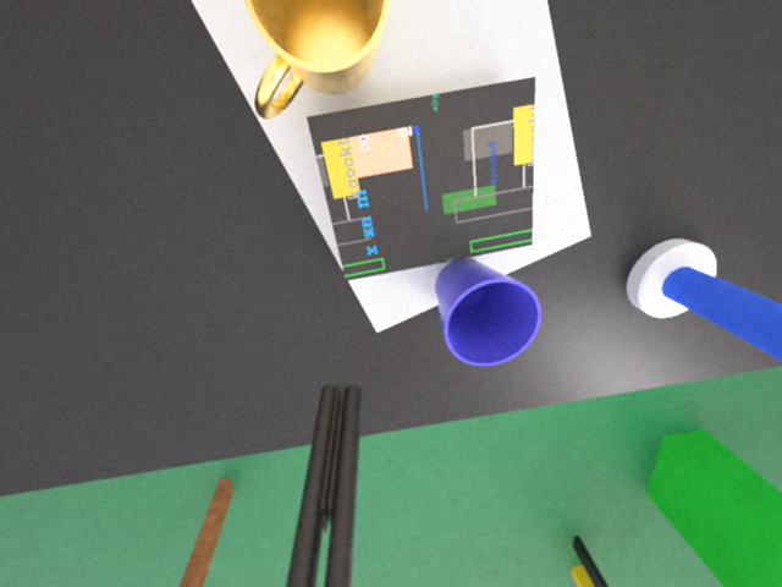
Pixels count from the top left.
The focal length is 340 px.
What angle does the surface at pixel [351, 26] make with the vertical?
approx. 90 deg
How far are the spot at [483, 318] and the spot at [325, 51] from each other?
approx. 279 mm
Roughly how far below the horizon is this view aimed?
approx. 65 deg
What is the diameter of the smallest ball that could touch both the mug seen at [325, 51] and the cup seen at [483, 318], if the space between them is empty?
approx. 172 mm
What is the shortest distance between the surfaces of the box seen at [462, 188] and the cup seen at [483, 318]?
approx. 11 mm
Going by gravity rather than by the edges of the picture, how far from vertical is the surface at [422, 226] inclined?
approx. 90 deg
